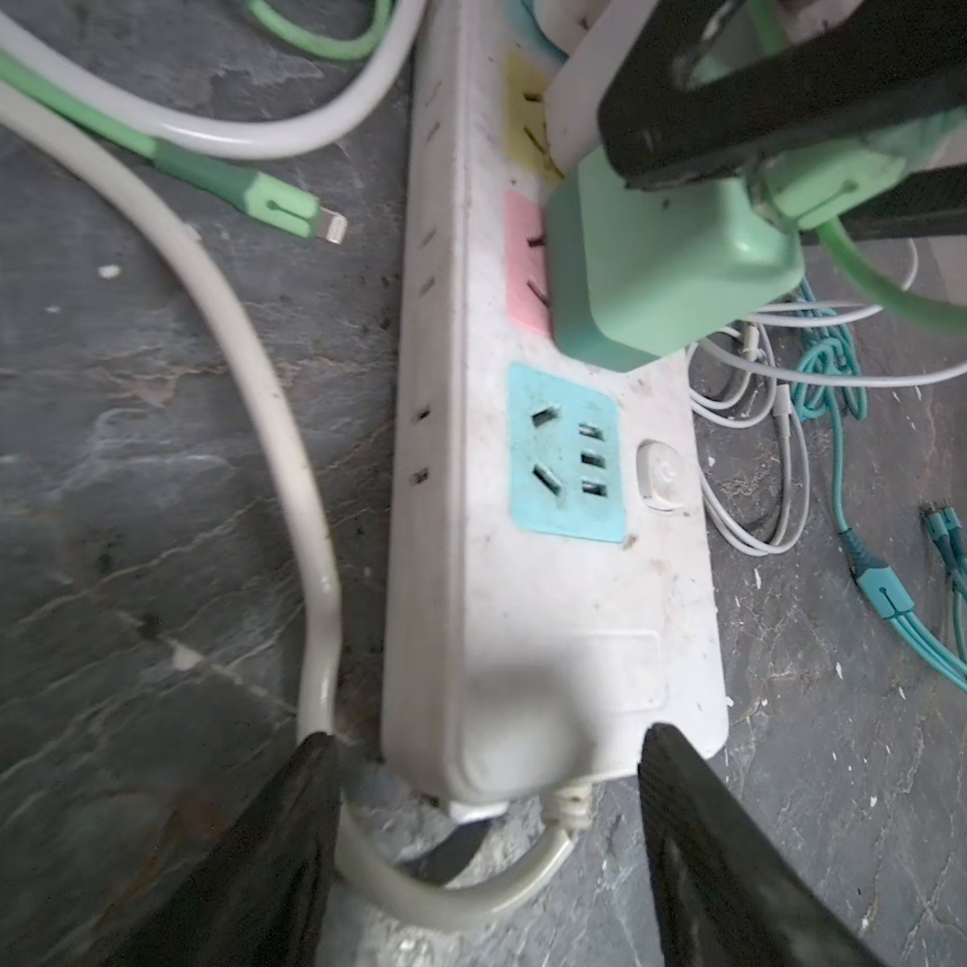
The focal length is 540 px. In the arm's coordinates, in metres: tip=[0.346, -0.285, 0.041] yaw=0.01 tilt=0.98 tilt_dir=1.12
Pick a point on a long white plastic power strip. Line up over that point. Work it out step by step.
Long white plastic power strip: pixel (556, 638)
Spot straight below the gripper: (488, 770)
Gap right in the image ~ 0.013 m
Gap up in the image ~ 0.021 m
Image right, in the arm's axes = (cos(yaw), sin(yaw)) = (cos(0.01), sin(0.01)) = (1.000, 0.010)
Image up, in the arm's axes = (-sin(yaw), cos(yaw)) = (-0.010, 1.000)
Move = gap right * image right + gap up * image up = 0.013 * (1.000, 0.010) + 0.021 * (-0.010, 1.000) = (0.013, 0.021) m
Target = tip + move = (0.346, -0.285) + (0.013, 0.021) = (0.359, -0.264) m
Length of the move = sqrt(0.013**2 + 0.021**2) = 0.025 m
Lined up to begin with (within 0.02 m)? 0.025 >= 0.02, so no
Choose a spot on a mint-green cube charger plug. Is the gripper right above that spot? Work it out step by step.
Mint-green cube charger plug: pixel (657, 275)
Spot straight below the gripper: (488, 770)
Gap right in the image ~ 0.013 m
Gap up in the image ~ 0.079 m
Image right, in the arm's axes = (cos(yaw), sin(yaw)) = (cos(0.01), sin(0.01)) = (1.000, 0.010)
Image up, in the arm's axes = (-sin(yaw), cos(yaw)) = (-0.010, 1.000)
Move = gap right * image right + gap up * image up = 0.013 * (1.000, 0.010) + 0.079 * (-0.010, 1.000) = (0.012, 0.079) m
Target = tip + move = (0.346, -0.285) + (0.012, 0.079) = (0.358, -0.206) m
Length of the move = sqrt(0.012**2 + 0.079**2) = 0.080 m
Lined up (within 0.02 m)? 0.080 >= 0.02, so no
